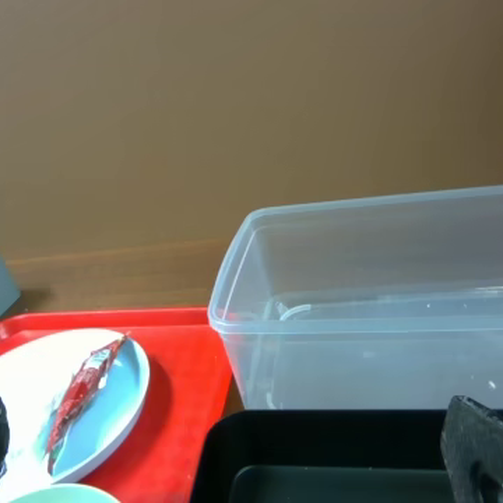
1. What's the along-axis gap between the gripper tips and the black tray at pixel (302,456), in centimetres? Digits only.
13.5
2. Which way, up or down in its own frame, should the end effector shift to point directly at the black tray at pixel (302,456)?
down
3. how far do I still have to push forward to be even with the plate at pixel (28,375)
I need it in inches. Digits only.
10.4
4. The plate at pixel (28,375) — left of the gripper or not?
Yes.
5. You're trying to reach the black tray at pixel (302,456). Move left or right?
right
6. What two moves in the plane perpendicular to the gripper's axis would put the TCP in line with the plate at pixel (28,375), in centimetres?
18.6 to the left / 21.2 down
